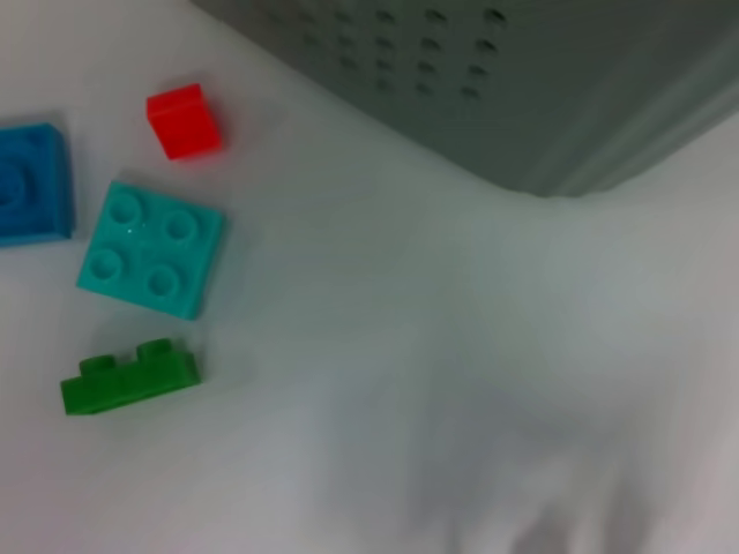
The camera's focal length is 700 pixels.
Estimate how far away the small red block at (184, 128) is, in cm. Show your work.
True span: about 1.8 cm
Endpoints: (172, 90), (193, 154)
Span in the image = sqrt((193 - 172)^2 + (154 - 90)^2) = 67 px
Depth = focal length * true span / span in the image = 700 * 1.8 / 67 = 18.8 cm
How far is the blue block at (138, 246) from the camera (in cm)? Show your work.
True span: about 3.2 cm
Endpoints: (94, 233), (209, 267)
Span in the image = sqrt((209 - 94)^2 + (267 - 233)^2) = 120 px
Depth = focal length * true span / span in the image = 700 * 3.2 / 120 = 18.7 cm
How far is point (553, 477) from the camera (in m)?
0.192
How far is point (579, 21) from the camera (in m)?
0.104
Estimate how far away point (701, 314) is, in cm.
19.7
